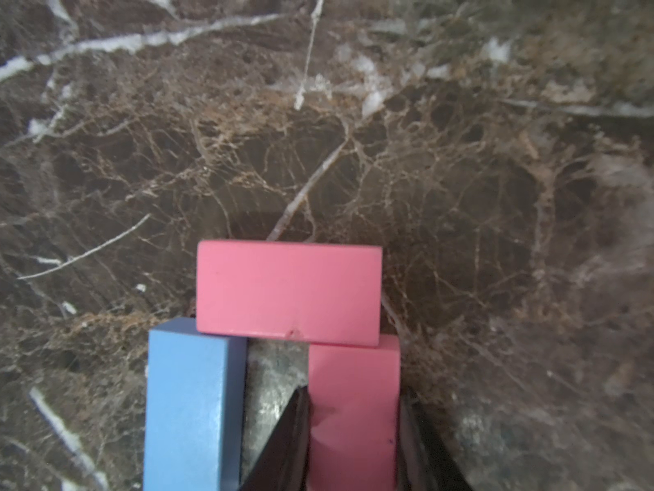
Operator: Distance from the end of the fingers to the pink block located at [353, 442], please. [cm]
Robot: 1.2
